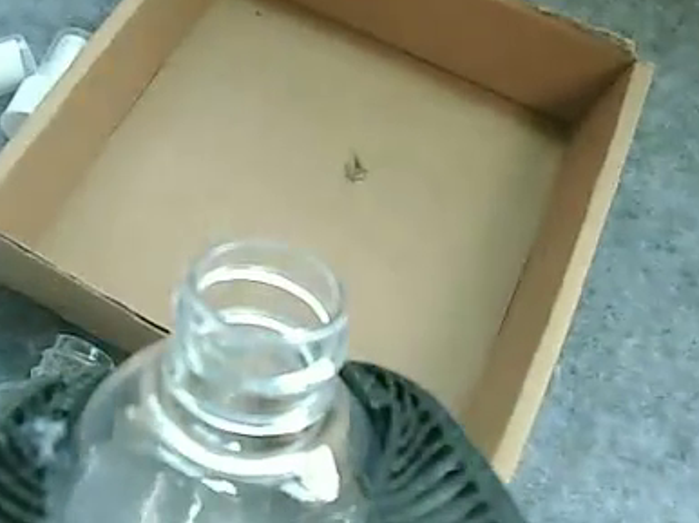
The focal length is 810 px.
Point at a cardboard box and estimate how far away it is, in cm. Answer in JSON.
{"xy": [299, 82], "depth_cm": 29.0}
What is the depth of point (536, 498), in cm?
23.0
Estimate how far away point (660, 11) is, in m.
0.327
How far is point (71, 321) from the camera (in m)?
0.240
